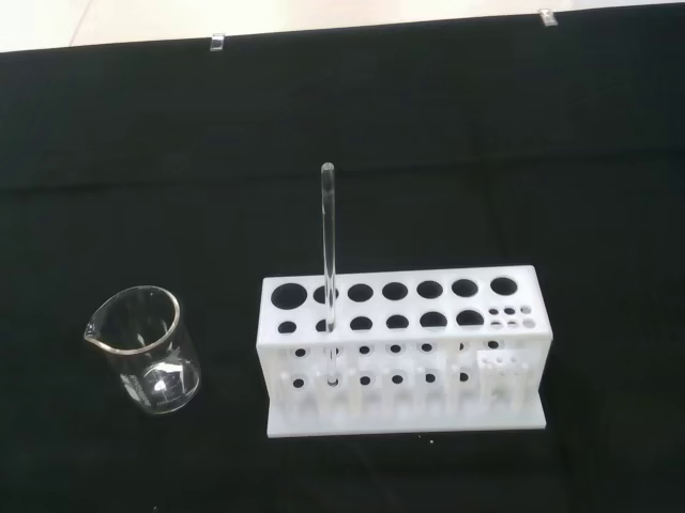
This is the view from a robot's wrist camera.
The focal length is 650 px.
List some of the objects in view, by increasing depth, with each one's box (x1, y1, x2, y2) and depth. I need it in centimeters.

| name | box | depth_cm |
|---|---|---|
| glass stirring rod | [321, 162, 338, 386] | 39.8 |
| white plastic test tube rack | [257, 266, 552, 437] | 51.4 |
| clear glass beaker | [83, 285, 200, 414] | 56.5 |

